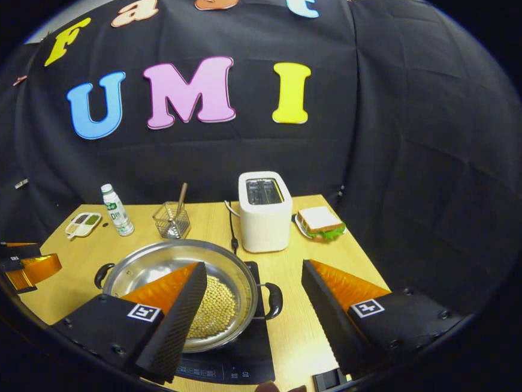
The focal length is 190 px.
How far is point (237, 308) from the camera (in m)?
0.276
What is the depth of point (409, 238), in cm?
64.9
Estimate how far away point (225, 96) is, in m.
0.724
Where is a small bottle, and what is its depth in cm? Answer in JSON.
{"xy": [123, 226], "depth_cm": 54.0}
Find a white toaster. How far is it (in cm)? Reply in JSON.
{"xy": [262, 189], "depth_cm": 53.2}
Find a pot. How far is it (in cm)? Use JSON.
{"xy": [166, 256], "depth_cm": 36.4}
